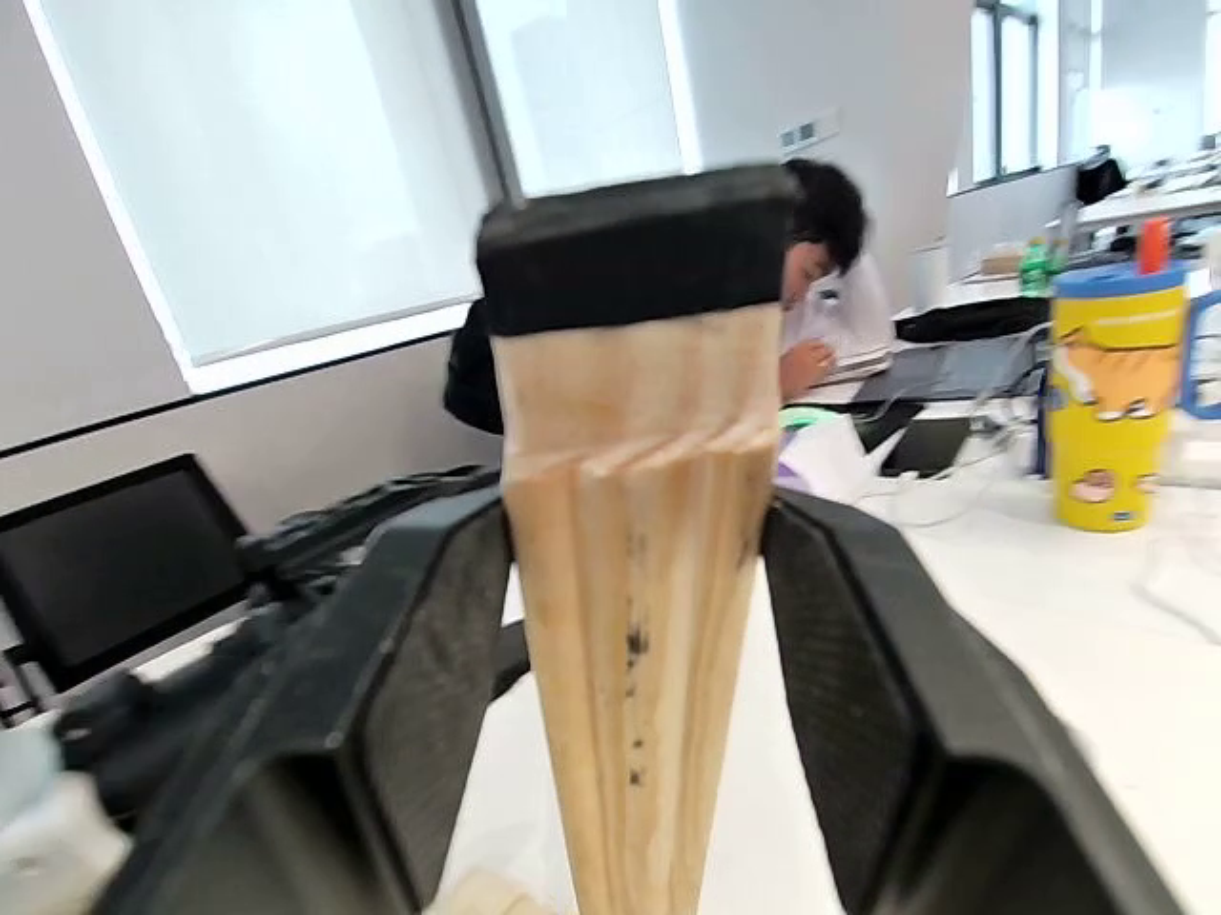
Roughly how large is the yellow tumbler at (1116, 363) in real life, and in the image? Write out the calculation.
True span ≈ 21.3 cm
Opposite edges: (1110, 531), (1121, 266)
Apparent span = √((1121 - 1110)² + (531 - 266)²) = 265 px
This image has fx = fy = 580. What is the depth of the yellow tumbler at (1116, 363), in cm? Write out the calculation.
Distance from the camera = focal length × true span / apparent span = 580 × 21.3 / 265 = 46.6 cm
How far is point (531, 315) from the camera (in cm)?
8.0
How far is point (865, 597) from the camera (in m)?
0.064
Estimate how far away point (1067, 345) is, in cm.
46.1
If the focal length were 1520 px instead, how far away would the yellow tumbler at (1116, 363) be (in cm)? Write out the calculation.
Distance from the camera = focal length × true span / apparent span = 1520 × 21.3 / 265 = 122.2 cm
